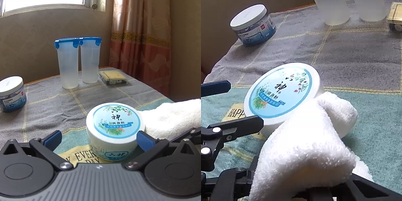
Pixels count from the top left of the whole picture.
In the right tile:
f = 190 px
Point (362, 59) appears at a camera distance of 28.7 cm.
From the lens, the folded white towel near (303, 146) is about 7.6 cm away.
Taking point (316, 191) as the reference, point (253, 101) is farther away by 14.8 cm.
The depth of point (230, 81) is 39.3 cm.
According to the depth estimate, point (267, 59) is 39.2 cm from the camera.
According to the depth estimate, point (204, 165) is 12.6 cm from the camera.
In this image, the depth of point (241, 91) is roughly 35.1 cm.
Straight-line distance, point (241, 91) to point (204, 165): 23.9 cm.
